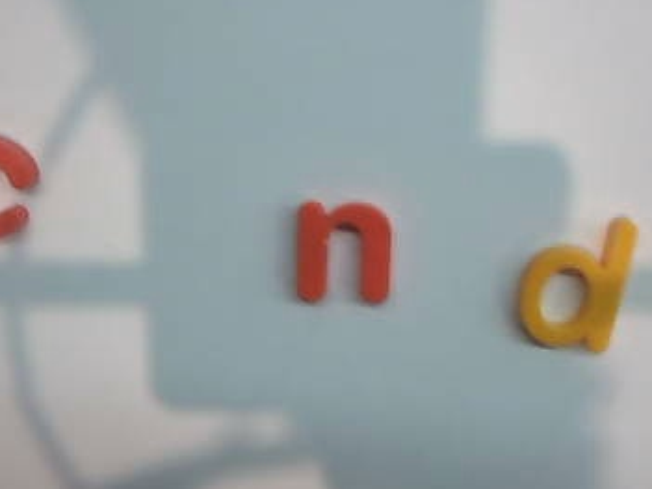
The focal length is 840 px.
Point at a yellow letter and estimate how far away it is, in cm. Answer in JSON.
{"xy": [604, 279], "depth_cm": 19.5}
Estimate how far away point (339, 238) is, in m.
0.198
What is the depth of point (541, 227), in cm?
19.7
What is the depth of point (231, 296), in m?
0.203
